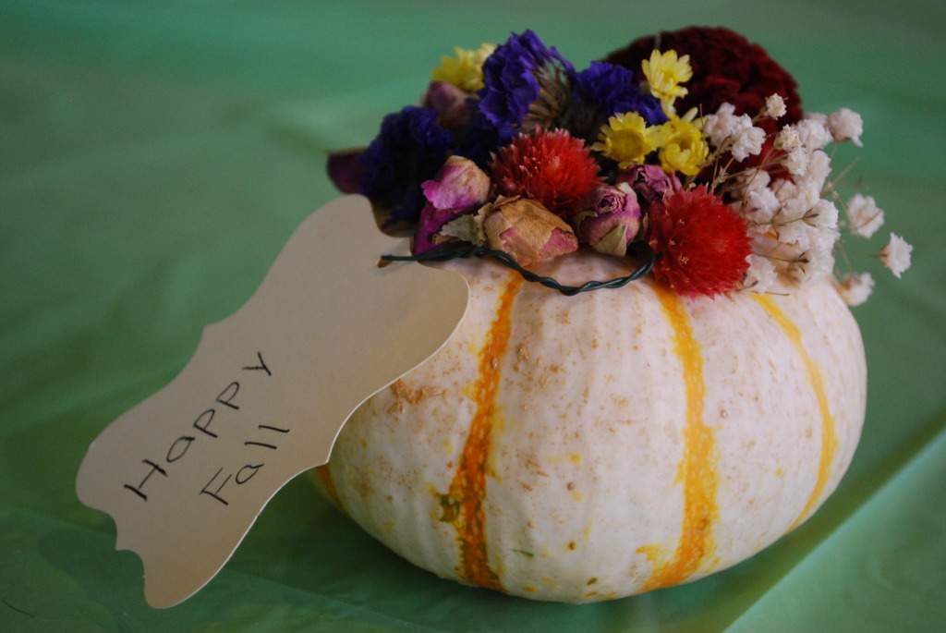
From where this photo was taken, how far away is the paper tag?
26 cm.
distance from camera to the black wire?
25 cm.
Report the longest visible dimension of the white pumpkin.
10 cm.
How long does the dried flower arrangement measure from end to end?
10 cm.
How far is the white flower cluster from me, looking through this camera?
26 cm.
The white pumpkin is how far from the camera?
24 cm.
i need the depth for the dried flower arrangement
26 cm.
